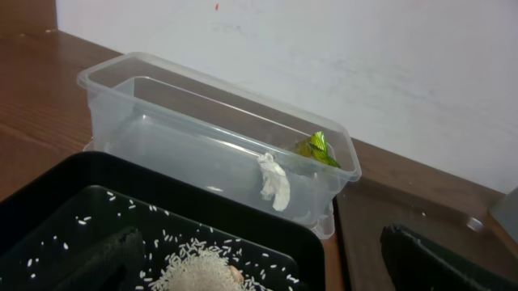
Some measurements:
1. Would moving the gripper 8 cm in its pointing direction leave it still before the white scrap near x=276, y=184?
yes
2. am i left of the white scrap near x=276, y=184
yes
